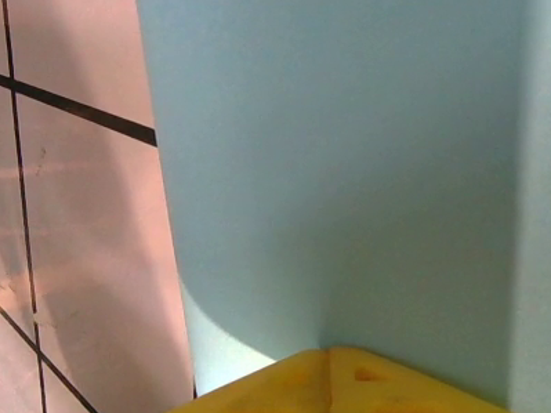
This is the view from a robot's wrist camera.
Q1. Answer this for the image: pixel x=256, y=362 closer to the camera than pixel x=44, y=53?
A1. yes

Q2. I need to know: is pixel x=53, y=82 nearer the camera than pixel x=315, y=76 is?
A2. no

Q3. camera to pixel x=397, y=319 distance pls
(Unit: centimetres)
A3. 8.1 centimeters

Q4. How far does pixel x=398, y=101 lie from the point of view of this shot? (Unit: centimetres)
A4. 7.1 centimeters

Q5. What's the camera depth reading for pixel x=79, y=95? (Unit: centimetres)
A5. 14.5 centimeters

